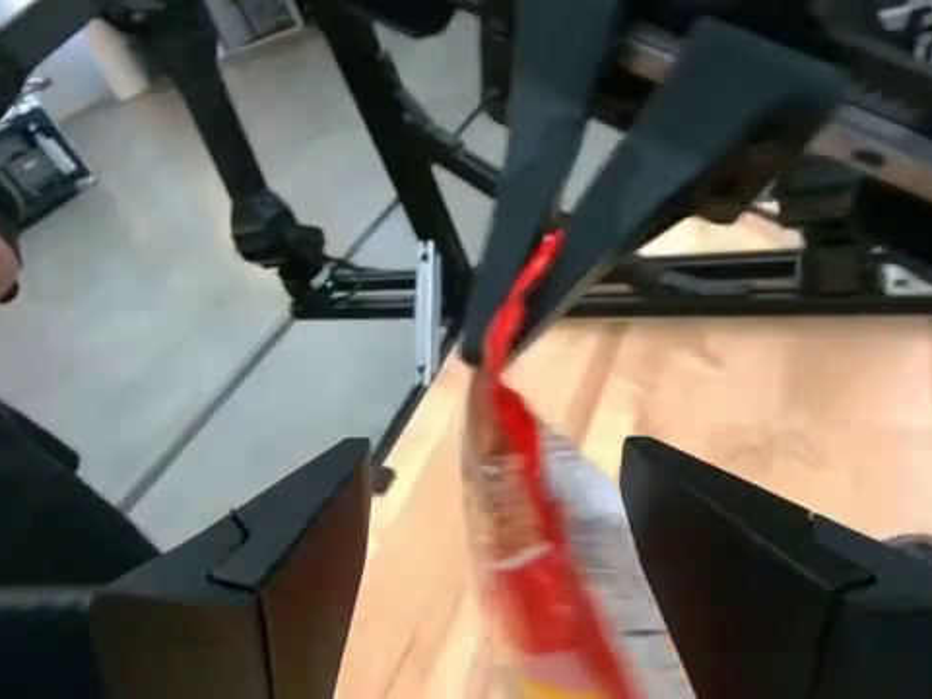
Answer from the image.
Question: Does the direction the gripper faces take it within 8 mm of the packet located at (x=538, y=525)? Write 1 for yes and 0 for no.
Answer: 0

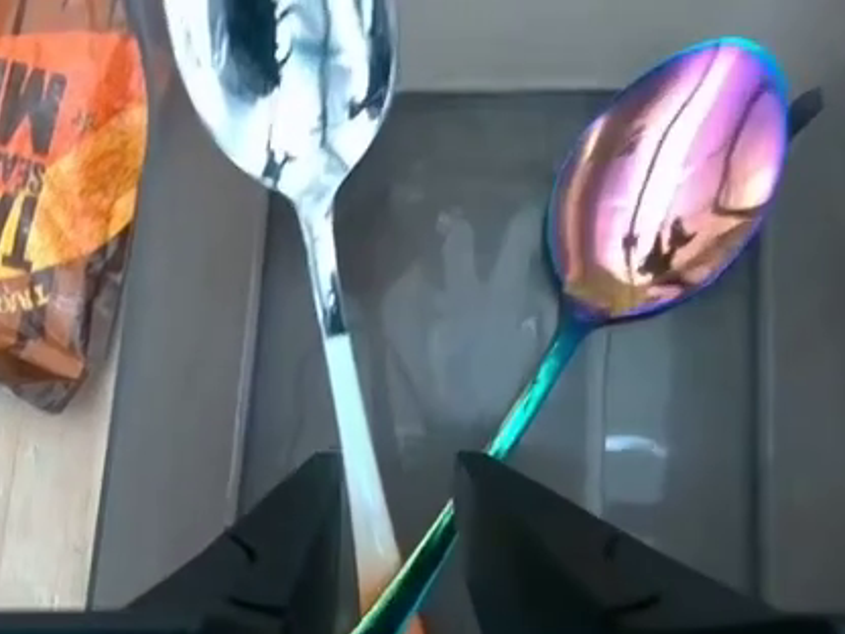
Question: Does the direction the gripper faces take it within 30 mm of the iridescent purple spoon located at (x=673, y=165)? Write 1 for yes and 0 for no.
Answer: 0

